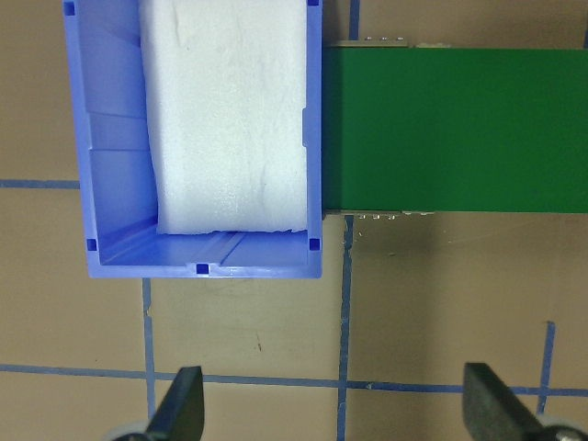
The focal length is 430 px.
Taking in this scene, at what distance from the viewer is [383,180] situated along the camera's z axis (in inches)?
15.91

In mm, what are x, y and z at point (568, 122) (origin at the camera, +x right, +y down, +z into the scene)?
(249, -91, 389)

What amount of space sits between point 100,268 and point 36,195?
0.673 ft

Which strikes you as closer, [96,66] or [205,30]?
[96,66]

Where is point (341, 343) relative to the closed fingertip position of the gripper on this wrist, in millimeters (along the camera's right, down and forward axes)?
(42, 89, 354)

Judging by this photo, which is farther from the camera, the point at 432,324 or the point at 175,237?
the point at 432,324

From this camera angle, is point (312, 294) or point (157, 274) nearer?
point (157, 274)

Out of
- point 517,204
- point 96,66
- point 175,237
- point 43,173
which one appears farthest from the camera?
point 43,173

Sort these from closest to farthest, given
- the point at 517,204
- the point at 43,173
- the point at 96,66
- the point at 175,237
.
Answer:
1. the point at 96,66
2. the point at 517,204
3. the point at 175,237
4. the point at 43,173

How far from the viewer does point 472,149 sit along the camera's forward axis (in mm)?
397

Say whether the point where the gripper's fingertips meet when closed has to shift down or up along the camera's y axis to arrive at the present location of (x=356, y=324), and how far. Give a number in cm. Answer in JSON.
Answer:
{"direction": "down", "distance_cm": 6.5}

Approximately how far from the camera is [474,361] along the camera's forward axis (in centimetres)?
50.9

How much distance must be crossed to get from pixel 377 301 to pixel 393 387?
11.2cm

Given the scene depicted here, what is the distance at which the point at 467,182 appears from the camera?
40.1 centimetres

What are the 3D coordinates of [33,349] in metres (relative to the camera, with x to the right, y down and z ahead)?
(-0.334, 0.162, 0.539)

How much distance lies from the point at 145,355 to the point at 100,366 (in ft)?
0.202

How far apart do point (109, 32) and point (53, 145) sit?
176mm

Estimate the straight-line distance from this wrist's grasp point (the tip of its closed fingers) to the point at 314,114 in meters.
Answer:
0.223

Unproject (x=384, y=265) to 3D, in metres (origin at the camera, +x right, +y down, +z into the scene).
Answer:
(0.102, 0.050, 0.494)

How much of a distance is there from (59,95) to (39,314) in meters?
0.269

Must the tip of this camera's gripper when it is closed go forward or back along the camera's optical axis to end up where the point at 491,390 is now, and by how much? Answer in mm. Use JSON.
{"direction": "back", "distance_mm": 36}

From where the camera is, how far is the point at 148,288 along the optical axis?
51.6 centimetres

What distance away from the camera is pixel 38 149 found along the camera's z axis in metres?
0.493

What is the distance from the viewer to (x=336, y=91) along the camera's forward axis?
1.286 ft

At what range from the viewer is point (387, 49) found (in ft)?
1.261

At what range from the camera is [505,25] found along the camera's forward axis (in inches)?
17.39

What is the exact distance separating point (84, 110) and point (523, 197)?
0.397m
